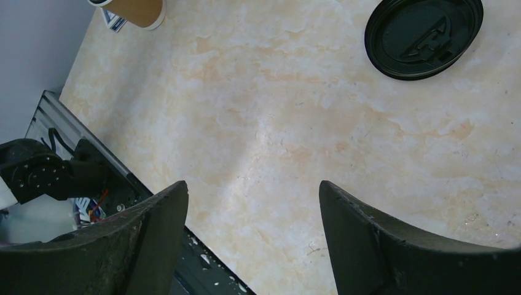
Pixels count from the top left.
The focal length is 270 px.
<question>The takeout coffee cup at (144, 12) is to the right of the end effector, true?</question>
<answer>no</answer>
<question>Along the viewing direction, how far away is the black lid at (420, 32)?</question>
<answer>254 mm</answer>
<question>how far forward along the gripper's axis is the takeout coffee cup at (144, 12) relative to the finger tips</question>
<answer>361 mm</answer>
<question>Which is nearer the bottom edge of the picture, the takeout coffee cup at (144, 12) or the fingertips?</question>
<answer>the fingertips</answer>
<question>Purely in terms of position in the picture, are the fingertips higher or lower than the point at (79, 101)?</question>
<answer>lower</answer>
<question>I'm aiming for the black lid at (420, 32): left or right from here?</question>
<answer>right</answer>
